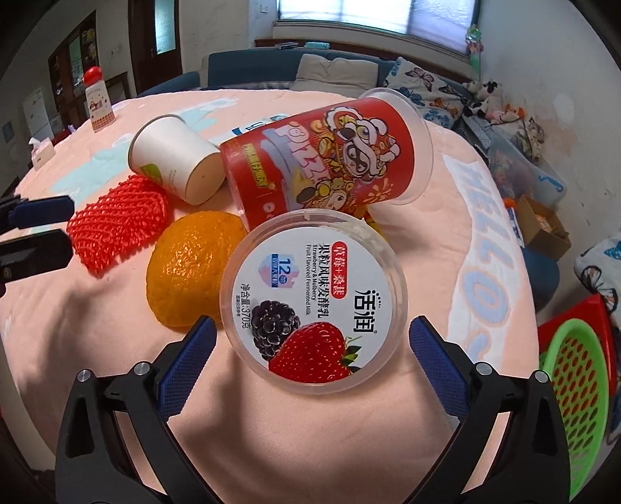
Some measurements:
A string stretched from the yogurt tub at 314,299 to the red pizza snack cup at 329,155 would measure 7.1 centimeters.
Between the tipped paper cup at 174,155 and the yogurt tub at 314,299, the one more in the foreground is the yogurt tub.
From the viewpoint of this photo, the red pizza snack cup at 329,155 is 11.5 centimeters away.
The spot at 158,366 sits 6.4 centimeters from the camera.
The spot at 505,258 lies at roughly 19.3 centimeters from the camera.
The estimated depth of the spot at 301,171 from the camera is 11.2 centimeters.
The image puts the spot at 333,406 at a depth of 11.1 centimeters.
